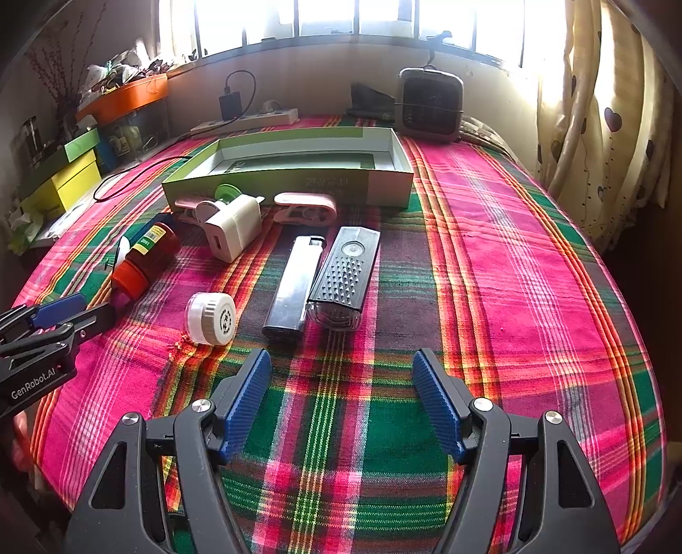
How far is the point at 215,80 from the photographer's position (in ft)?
1.533

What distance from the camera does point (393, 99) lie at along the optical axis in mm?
448

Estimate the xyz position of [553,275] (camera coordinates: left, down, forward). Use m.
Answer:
(-0.175, -0.008, 0.162)

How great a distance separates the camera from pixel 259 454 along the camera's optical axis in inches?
3.59

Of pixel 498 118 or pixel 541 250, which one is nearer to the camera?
pixel 541 250

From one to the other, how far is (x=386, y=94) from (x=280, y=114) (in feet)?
0.759

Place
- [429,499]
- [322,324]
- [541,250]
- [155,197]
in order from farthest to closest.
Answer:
[155,197]
[541,250]
[322,324]
[429,499]

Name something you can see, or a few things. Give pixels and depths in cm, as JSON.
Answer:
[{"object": "black ribbed torch", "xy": [345, 276], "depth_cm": 13.3}, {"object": "small white round jar", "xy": [212, 318], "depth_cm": 11.2}, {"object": "grey lighter", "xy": [294, 287], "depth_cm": 14.5}, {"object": "open green cardboard tray", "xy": [298, 180], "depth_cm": 20.4}]

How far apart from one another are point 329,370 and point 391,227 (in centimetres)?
12.4

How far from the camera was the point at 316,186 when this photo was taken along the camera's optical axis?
0.208m

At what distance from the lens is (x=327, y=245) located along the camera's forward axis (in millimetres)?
184

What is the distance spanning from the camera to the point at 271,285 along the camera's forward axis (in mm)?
158

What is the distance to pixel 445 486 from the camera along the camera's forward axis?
7.9cm

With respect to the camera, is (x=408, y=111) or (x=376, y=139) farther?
(x=408, y=111)

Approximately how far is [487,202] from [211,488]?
0.988 ft

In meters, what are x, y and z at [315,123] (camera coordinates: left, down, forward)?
(0.049, -0.338, 0.469)

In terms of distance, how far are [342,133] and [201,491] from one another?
0.355 metres

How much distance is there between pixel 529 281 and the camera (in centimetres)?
15.7
